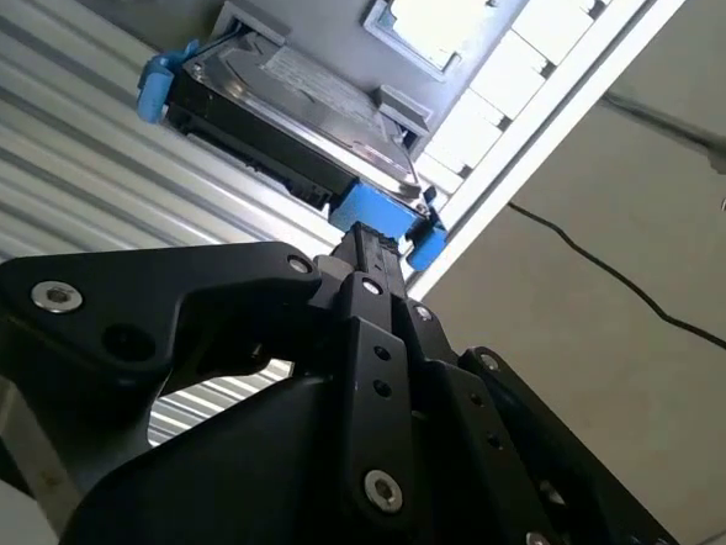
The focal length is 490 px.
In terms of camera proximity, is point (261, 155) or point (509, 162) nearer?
point (261, 155)

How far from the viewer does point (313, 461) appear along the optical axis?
0.075 m

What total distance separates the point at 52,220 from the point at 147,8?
16.6 centimetres

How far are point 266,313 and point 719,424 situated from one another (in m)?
2.169

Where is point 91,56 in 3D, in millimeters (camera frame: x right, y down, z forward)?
(-162, -129, 284)

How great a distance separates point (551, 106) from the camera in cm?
31.1

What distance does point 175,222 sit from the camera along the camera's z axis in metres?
0.345

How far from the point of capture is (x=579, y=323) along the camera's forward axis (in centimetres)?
146.4

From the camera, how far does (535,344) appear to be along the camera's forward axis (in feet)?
4.942

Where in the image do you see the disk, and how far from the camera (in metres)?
(292, 100), 0.185 metres

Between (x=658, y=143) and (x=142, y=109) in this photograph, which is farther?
(x=658, y=143)

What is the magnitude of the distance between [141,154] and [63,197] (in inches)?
2.68

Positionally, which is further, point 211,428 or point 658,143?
point 658,143

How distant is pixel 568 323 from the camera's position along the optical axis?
146.2cm

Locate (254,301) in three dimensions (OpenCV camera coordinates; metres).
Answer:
(-0.023, 0.006, 0.101)

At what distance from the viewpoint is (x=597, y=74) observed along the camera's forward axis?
0.987 feet

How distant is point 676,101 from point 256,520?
134.0 centimetres

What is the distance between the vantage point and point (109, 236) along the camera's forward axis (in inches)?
13.72
